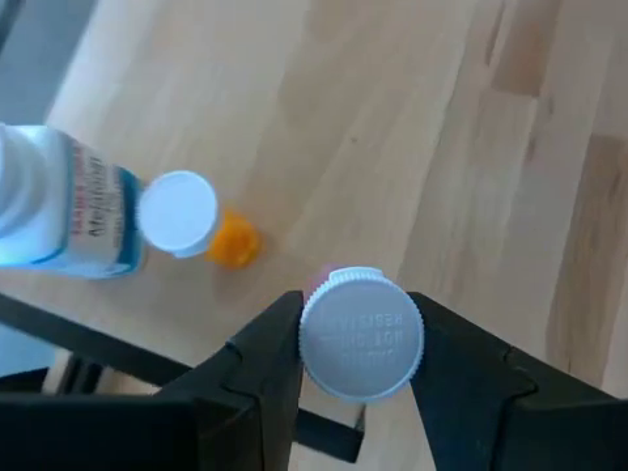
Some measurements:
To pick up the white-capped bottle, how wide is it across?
1.0 inches
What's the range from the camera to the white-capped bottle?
3.4 inches
